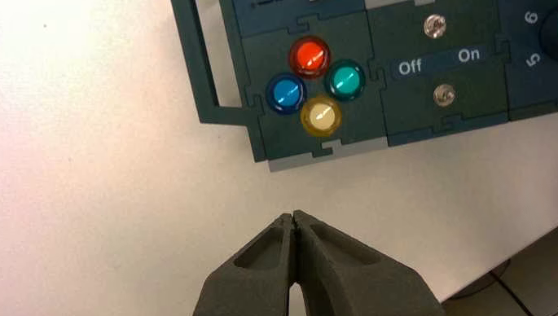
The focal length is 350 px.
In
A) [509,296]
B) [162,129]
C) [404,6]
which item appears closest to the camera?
[404,6]

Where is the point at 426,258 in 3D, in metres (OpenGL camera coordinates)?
(0.167, -0.114, -0.400)

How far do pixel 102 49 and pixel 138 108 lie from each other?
0.232ft

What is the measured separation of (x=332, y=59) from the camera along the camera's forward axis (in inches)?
11.02

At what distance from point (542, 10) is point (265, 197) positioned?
0.290 m

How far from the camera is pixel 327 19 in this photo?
276 millimetres

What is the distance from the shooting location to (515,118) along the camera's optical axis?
0.945 feet

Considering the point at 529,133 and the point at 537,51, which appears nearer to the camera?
the point at 537,51

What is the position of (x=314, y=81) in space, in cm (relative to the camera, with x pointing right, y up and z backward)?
(2.8, 6.1, -28.3)

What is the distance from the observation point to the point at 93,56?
1.194ft

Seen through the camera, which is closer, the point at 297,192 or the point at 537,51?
the point at 537,51

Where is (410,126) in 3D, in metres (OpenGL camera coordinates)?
(0.106, 0.025, -0.289)

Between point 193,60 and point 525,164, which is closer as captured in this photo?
point 193,60

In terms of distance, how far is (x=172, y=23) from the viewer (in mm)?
360

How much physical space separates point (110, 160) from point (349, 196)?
0.265 metres

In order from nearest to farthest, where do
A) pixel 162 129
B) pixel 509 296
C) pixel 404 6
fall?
pixel 404 6 < pixel 162 129 < pixel 509 296

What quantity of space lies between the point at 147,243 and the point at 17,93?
0.703 feet

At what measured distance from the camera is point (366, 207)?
0.391m

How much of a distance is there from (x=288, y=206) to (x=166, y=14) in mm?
238

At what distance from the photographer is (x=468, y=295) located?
1.918ft

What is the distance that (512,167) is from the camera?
385 millimetres

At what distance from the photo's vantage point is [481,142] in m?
0.380

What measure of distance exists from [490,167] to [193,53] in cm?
32.8
